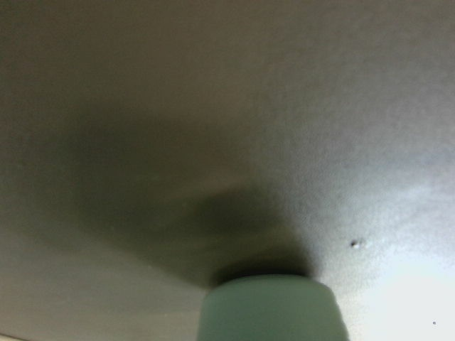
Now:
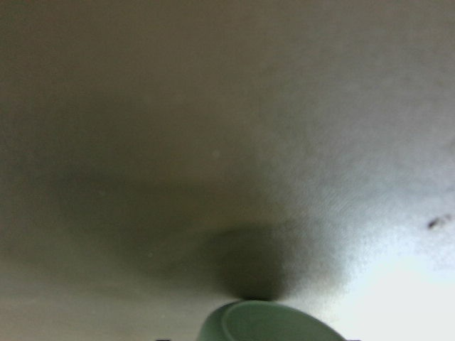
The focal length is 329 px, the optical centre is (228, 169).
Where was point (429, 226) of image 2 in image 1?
[351, 245]
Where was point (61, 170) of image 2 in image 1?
[85, 214]
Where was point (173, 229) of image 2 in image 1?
[163, 249]
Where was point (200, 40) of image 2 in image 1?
[164, 150]
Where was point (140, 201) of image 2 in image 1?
[138, 232]
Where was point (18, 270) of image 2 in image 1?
[52, 279]
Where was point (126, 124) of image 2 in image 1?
[125, 189]
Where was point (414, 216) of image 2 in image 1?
[336, 238]
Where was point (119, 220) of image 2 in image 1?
[125, 244]
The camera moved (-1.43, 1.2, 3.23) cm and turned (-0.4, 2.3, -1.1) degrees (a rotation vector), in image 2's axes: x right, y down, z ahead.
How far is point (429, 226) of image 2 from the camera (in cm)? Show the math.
In image 1: (351, 245)
Lens distortion: small
With the camera's turn undone = (351, 245) rotated by (0.4, -2.3, 1.1) degrees = (335, 244)
Disparity in x = 335 - 429 = -94 px
Pixels from centre = 335 - 228 = 107 px
Depth = (focal length * move right - pixels from centre * move ahead) / disparity = (329 * (-1.43) - 107 * 3.23) / (-94) = (-470.47 - 345.61) / (-94) = -816.08 / (-94) = 8.7 cm
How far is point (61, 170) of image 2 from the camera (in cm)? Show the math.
In image 1: (85, 214)
Lens distortion: small
With the camera's turn undone = (85, 214) rotated by (0.4, -2.3, 1.1) degrees = (68, 210)
Disparity in y = 210 - 170 = 40 px
Pixels from centre = 210 - 169 = 41 px
Depth = (focal length * move down - pixels from centre * move ahead) / disparity = (329 * 1.2 - 41 * 3.23) / 40 = (394.8 - 132.43) / 40 = 262.37 / 40 = 6.6 cm
